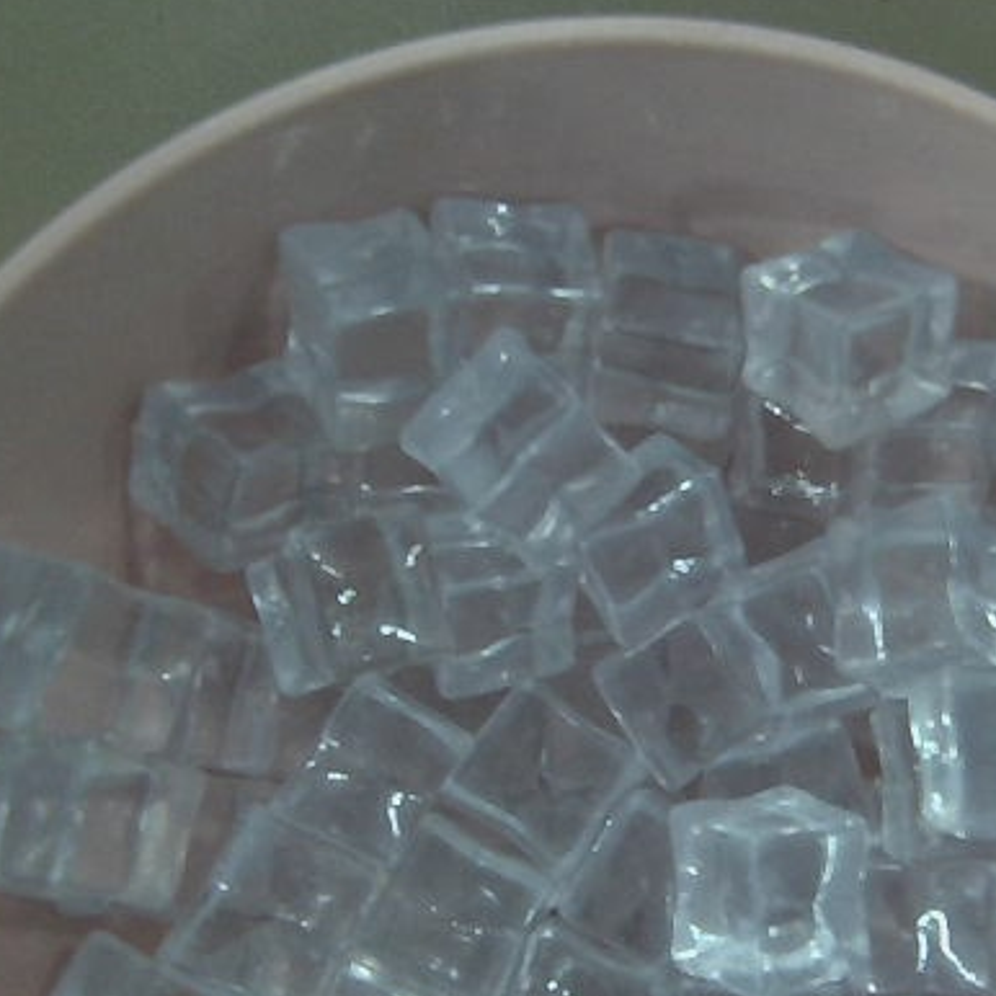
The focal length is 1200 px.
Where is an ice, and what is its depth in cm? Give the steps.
Location: (772, 863)
Opposite edges: (678, 896), (861, 892)
Apparent span = √((861 - 678)² + (896 - 892)²) = 183 px
Physical span ≈ 2.7 cm
Depth = focal length · physical span / apparent span = 1200 · 2.7 / 183 = 17.7 cm
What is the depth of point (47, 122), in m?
0.239
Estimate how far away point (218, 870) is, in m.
0.172
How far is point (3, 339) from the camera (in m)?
0.139
